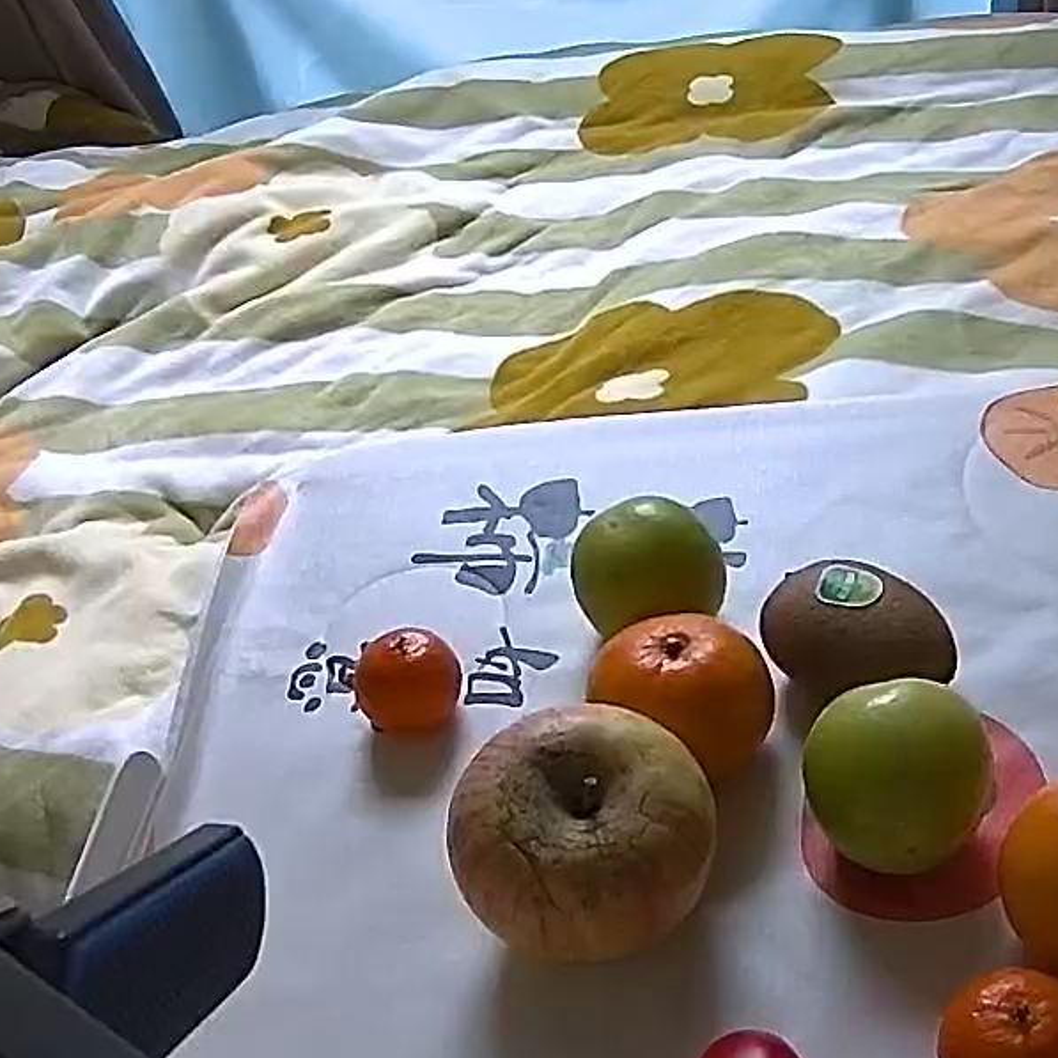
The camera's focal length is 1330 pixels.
Which of the green apple located at (901, 764) or the large russet apple located at (585, 821) does not have the other one to its right, from the camera's view? The green apple.
If the arm must grab whichever item is horizontally nearer the left edge of the image, which does it take, the brown kiwi or the large russet apple located at (585, 821)? The large russet apple.
After spinning the image a full circle, would the brown kiwi lie right or left of centre? Right.
